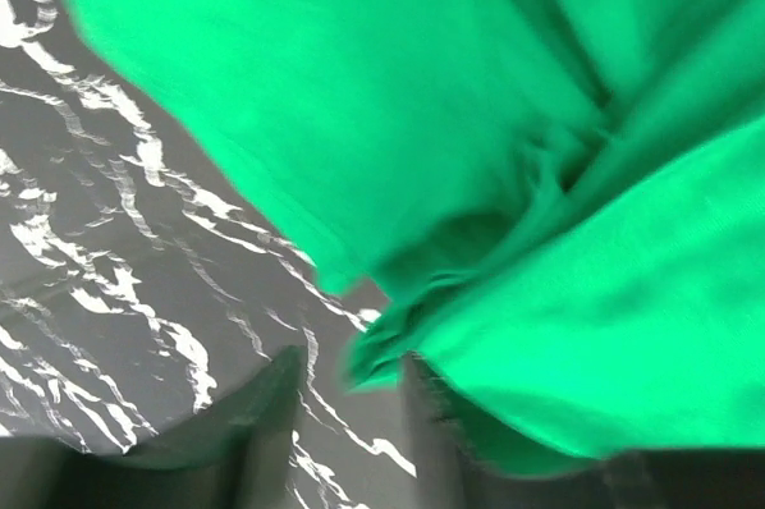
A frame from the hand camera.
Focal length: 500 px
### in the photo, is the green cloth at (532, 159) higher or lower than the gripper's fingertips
higher

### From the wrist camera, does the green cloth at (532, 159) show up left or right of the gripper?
right

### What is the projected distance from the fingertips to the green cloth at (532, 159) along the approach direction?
approximately 0.050 m

